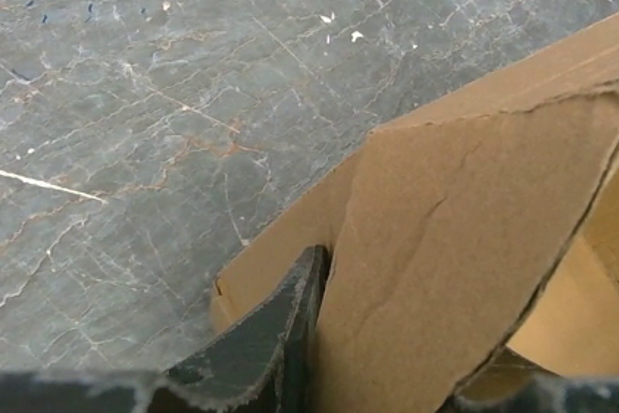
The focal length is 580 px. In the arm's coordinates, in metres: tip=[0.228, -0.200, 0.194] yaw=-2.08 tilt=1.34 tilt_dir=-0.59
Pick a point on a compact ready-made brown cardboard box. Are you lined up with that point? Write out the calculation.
Compact ready-made brown cardboard box: pixel (490, 237)
Where the gripper would land, going straight down: (348, 259)
Gap right in the image ≈ -0.006 m, ignoring height (the point only appears right of the landing spot because of the viewpoint)
Gap up in the image ≈ -0.022 m, ignoring height (the point only appears above the landing spot because of the viewpoint)
Image right, in the arm's axes = (cos(yaw), sin(yaw)) = (cos(-2.08), sin(-2.08)) = (-0.487, -0.873)
Image up, in the arm's axes = (-sin(yaw), cos(yaw)) = (0.873, -0.487)
Move = gap right × image right + gap up × image up = -0.006 × (-0.487, -0.873) + (-0.022) × (0.873, -0.487) = (-0.016, 0.016) m
Goal = tip + move = (0.228, -0.200) + (-0.016, 0.016) = (0.212, -0.184) m
Distance to move = √((-0.016)² + 0.016²) = 0.023 m
Lined up (within 0.02 m)? 0.023 ≥ 0.02, so no
